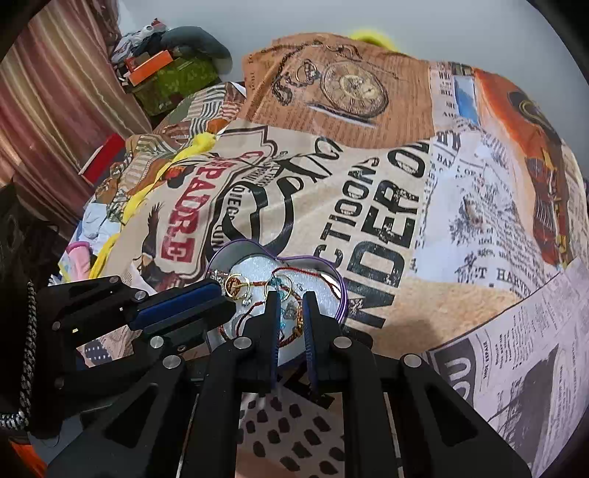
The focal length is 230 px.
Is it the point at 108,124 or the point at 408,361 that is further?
the point at 108,124

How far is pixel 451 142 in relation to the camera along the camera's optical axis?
0.190 meters

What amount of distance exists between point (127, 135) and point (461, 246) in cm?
187.6

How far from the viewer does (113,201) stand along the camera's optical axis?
574mm

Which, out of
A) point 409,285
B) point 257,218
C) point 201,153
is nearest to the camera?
point 409,285

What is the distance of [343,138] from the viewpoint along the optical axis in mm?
322

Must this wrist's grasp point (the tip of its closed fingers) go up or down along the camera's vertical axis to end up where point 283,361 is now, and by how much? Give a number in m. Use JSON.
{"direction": "down", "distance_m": 0.034}

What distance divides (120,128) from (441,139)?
1825mm

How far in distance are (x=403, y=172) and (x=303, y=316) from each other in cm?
16.6

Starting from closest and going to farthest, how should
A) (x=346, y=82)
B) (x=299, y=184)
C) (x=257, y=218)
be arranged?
(x=257, y=218)
(x=299, y=184)
(x=346, y=82)

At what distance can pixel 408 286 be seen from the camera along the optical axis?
0.145 m

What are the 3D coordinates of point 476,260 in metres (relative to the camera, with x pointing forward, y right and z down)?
(0.122, 0.138, 0.013)

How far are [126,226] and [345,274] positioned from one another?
0.301 m

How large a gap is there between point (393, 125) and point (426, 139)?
14.6 centimetres

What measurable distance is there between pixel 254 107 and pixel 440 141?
308mm

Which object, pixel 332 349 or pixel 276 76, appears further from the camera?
pixel 276 76

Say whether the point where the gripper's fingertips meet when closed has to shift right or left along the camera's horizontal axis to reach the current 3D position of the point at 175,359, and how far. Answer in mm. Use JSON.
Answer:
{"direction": "left", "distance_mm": 40}

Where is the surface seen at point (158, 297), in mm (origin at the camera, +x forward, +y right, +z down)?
(112, -73, 31)

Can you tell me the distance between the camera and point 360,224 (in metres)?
0.174

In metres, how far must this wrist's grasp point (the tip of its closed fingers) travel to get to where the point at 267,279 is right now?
0.033

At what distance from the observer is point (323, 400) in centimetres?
10.7

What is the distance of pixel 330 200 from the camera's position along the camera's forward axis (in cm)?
19.0

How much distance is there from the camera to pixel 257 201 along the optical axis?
0.210 metres

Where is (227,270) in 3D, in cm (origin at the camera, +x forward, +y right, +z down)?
(16.4, -4.4, 2.0)

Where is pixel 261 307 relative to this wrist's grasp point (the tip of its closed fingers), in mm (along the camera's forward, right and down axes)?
(19, -18, 7)

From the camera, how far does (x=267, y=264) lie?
0.161 metres

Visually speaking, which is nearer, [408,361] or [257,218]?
[408,361]
